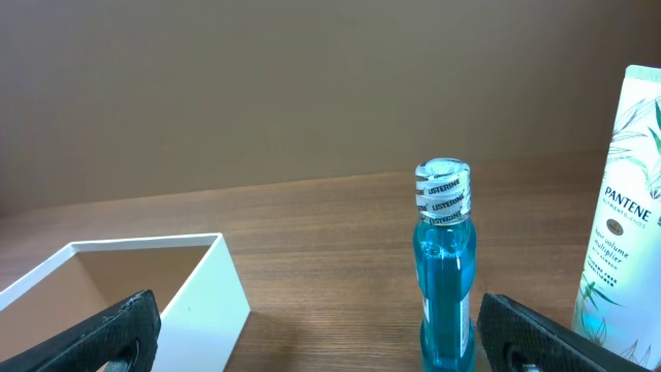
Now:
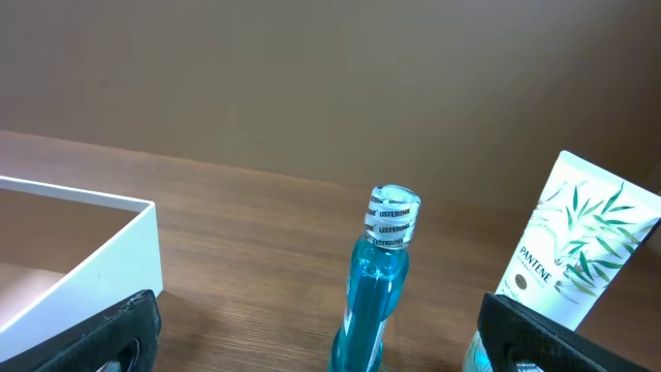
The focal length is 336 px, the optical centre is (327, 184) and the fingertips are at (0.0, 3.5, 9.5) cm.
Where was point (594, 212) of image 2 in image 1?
out of view
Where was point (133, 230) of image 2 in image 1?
[209, 262]
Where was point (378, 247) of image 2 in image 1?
[437, 225]
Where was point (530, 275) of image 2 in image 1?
[624, 217]
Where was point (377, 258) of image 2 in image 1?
[439, 238]
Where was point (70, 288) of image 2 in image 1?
[170, 326]
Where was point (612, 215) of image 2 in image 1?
out of view
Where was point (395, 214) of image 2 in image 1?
[444, 188]
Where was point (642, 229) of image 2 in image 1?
out of view
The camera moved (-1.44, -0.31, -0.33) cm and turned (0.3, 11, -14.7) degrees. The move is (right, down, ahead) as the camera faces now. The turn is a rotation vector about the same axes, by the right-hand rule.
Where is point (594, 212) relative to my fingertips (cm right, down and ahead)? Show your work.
Match in image 1: out of view, so can't triangulate
Depth ≈ 19.1 cm
Right of the camera ≈ 15.4 cm
Down from the camera ≈ 1.6 cm
Offset = (right, down, depth) − fingertips = (15.4, 1.6, 19.1) − (0.0, 3.5, 9.5) = (15.4, -1.9, 9.6) cm
Between the fingers? no
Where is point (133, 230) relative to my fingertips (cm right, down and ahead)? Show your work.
Match in image 1: (209, 262)
Lens distortion: small
Without the rotation = (209, 262) rotated by (-0.3, -11, 14.7) degrees = (112, 227)
Shift in x = 112 − 133 = -21 px
Pixels from centre = 112 − 327 = -215 px
Depth = (focal length × move right − pixels from centre × move ahead) / shift = (336 × (-1.44) − (-215) × (-0.33)) / (-21) = (-483.84 − 70.95) / (-21) = -554.79 / (-21) = 26.4 cm
Right of the camera ≈ -15.4 cm
Down from the camera ≈ 3.7 cm
Offset = (right, down, depth) − fingertips = (-15.4, 3.7, 26.4) − (0.0, 3.5, 9.5) = (-15.4, 0.2, 16.9) cm
Between the fingers? no
